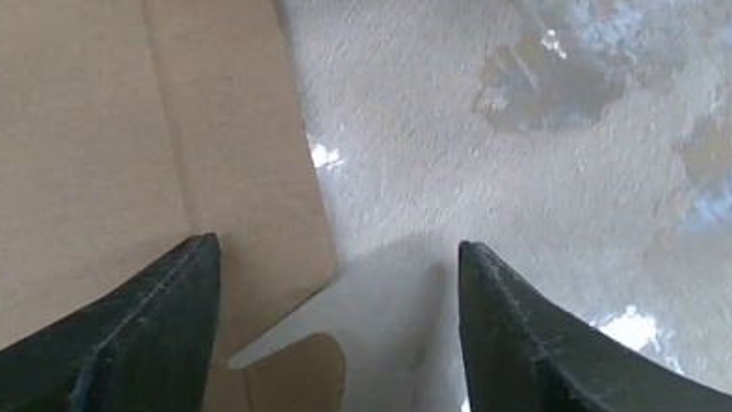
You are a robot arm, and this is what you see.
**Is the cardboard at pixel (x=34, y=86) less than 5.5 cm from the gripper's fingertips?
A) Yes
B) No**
B) No

